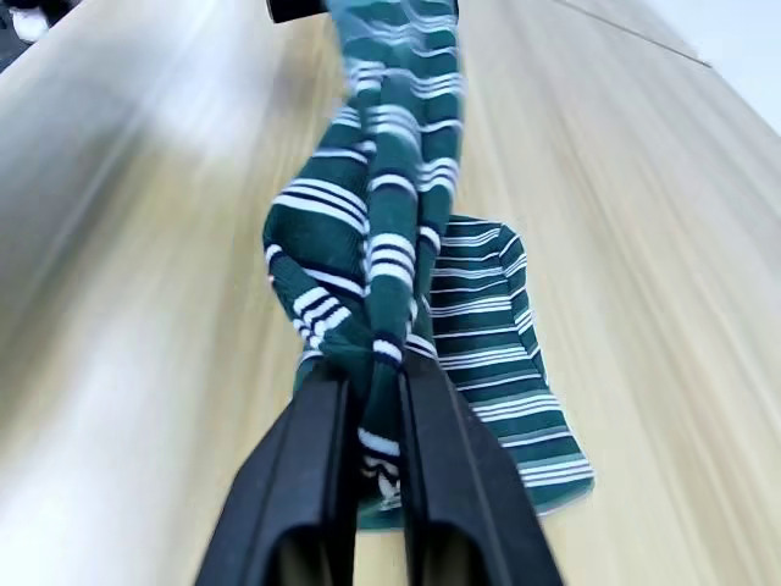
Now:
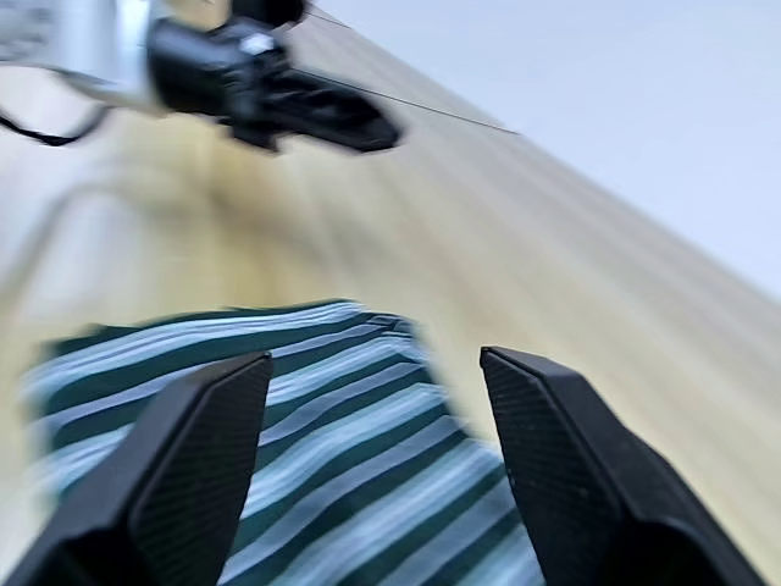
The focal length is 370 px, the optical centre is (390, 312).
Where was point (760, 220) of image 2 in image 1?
out of view
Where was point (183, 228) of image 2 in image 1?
hidden
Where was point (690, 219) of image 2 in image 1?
out of view
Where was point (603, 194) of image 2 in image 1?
out of view
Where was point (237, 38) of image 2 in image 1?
out of view
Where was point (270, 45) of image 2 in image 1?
out of view
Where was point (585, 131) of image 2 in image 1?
out of view
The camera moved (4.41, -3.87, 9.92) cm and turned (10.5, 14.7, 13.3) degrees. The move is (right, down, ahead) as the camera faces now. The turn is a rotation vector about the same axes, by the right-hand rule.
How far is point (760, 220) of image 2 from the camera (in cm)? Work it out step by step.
Same point in image 1: out of view, so can't triangulate
Estimated depth ≈ 49.4 cm
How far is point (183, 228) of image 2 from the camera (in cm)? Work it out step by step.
Same point in image 1: hidden, so can't triangulate
Estimated depth ≈ 26.6 cm
